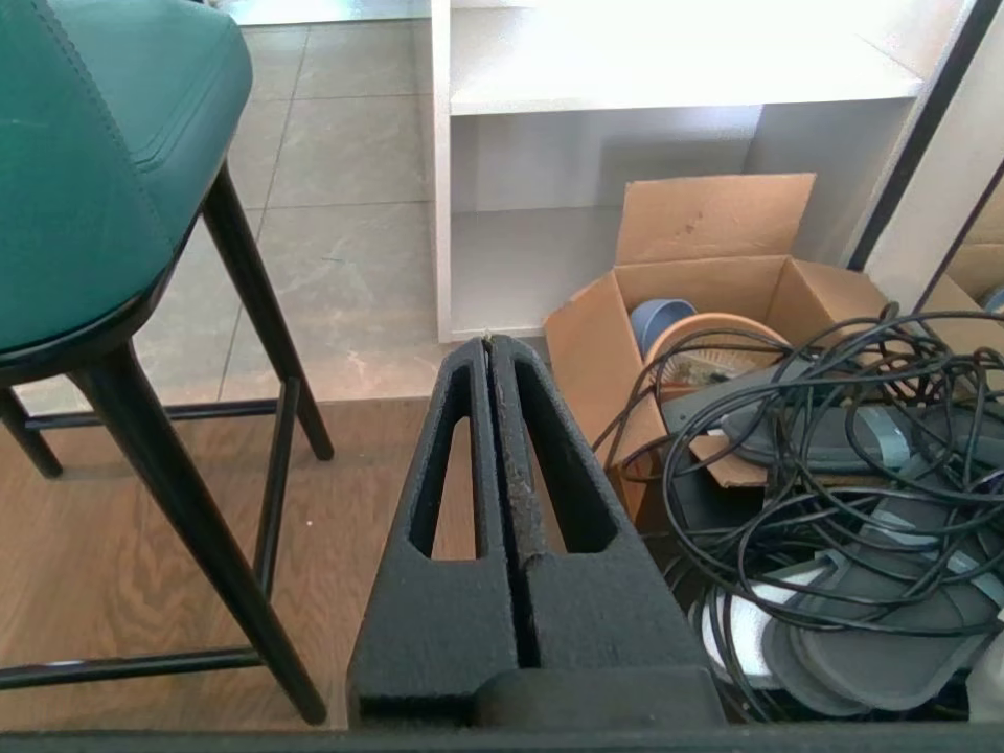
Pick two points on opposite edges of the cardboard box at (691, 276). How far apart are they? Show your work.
Physical size ~ 35.5 cm
Edge pixels: (547, 341), (797, 229)
Size in pixels = sqrt((797 - 547)**2 + (341 - 229)**2) = 274 px
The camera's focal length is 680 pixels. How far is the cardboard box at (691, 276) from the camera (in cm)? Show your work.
Depth = focal length * physical size / size in pixels = 680 * 35.5 / 274 = 88.1 cm
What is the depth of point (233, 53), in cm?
53.5
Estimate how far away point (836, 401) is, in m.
0.603
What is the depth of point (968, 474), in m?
0.520
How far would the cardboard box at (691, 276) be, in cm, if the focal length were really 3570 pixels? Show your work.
Depth = focal length * physical size / size in pixels = 3570 * 35.5 / 274 = 462.5 cm
